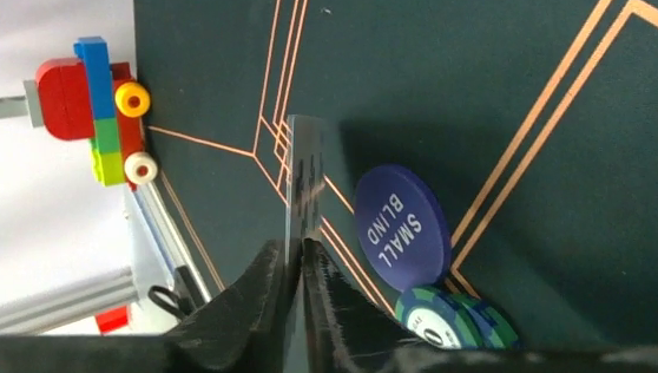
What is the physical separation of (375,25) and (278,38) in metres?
0.067

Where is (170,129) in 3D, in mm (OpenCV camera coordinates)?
(-127, -46, 402)

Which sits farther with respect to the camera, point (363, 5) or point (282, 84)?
point (282, 84)

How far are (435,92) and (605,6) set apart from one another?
5.4 cm

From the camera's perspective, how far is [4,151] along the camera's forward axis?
0.499m

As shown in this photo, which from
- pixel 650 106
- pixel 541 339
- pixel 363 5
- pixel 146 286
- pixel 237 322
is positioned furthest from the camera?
pixel 146 286

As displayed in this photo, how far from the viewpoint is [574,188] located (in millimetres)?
127

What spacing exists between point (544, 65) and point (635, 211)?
0.039 m

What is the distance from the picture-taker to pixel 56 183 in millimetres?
561

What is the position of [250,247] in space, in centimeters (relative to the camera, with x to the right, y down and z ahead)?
(-5.0, 3.8, 31.9)

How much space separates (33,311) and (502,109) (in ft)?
2.418

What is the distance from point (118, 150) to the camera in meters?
0.444

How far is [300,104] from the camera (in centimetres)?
22.4

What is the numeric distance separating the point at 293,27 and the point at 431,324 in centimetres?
12.9

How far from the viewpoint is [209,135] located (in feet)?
1.086

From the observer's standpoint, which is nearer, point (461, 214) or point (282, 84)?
point (461, 214)

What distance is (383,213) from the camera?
0.187 meters

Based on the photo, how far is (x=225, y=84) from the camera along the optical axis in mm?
287

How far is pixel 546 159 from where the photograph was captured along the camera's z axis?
13.1 cm

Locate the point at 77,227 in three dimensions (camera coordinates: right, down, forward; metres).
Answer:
(-0.320, 0.052, 0.629)

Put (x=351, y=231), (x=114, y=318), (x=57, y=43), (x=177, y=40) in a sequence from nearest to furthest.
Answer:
(x=351, y=231), (x=177, y=40), (x=57, y=43), (x=114, y=318)

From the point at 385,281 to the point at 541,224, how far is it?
0.073m
